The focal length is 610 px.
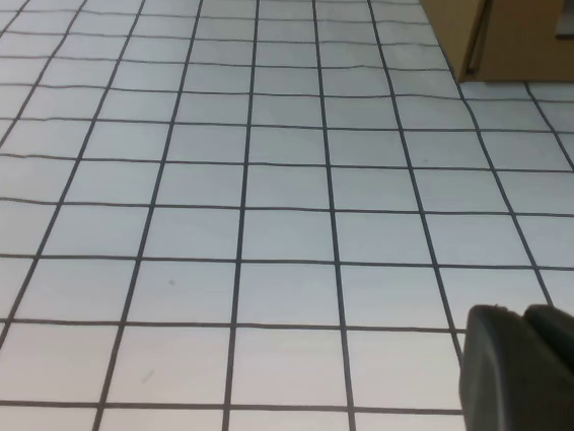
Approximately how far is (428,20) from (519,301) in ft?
0.96

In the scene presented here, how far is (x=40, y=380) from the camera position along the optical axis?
24.1 centimetres

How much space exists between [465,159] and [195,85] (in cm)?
18.3

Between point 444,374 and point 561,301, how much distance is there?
7.4cm

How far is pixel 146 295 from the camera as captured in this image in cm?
27.6

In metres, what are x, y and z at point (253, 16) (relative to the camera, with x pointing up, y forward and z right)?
(0.160, 0.499, -0.027)

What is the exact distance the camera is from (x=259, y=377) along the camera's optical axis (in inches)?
9.72

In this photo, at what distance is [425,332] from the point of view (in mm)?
268

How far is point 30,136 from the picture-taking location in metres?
0.36

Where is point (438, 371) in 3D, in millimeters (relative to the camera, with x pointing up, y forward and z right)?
(-64, 253, 62)

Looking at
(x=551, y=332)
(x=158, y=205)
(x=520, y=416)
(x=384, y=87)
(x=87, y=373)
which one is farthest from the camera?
(x=384, y=87)

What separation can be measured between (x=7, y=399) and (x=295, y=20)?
36.3 centimetres

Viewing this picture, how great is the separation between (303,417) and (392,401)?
0.04 meters

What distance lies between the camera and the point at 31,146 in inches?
14.00

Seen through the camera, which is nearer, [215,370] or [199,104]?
[215,370]

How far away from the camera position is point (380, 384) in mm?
247

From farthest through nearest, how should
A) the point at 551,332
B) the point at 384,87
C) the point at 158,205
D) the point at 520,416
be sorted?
the point at 384,87 → the point at 158,205 → the point at 551,332 → the point at 520,416

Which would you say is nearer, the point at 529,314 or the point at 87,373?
the point at 529,314

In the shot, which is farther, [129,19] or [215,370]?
[129,19]

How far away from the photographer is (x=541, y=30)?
39.9 cm

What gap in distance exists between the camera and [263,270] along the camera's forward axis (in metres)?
0.29

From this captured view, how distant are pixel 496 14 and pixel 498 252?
0.17 meters

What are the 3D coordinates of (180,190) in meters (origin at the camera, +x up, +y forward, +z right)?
(0.014, 0.332, -0.058)
